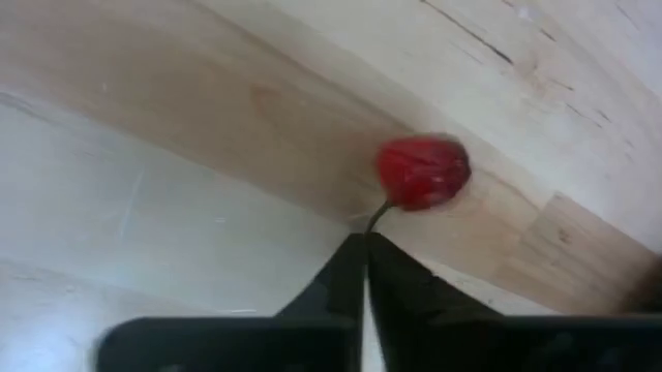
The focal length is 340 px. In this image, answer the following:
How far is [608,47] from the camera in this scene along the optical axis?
10.5cm

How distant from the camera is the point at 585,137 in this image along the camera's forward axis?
0.116m

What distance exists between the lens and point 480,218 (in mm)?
118

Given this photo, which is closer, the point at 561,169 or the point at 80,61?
the point at 80,61

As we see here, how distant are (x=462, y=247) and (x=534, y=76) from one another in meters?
0.061

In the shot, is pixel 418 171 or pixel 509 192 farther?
pixel 509 192

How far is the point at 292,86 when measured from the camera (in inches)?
3.42

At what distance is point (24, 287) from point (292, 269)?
0.236 feet

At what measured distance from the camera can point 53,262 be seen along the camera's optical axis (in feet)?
0.291

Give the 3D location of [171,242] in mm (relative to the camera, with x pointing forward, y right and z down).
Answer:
(94, -45, 15)

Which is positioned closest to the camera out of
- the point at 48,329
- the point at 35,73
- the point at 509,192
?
the point at 35,73

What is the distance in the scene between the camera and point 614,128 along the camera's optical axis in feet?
0.387

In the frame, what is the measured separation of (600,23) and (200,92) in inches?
4.67

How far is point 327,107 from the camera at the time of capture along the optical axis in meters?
0.091

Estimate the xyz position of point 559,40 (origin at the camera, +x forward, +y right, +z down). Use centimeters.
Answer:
(10.0, 6.8, -4.4)

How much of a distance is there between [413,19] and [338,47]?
21 millimetres

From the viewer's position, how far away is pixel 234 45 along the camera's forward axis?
0.080m
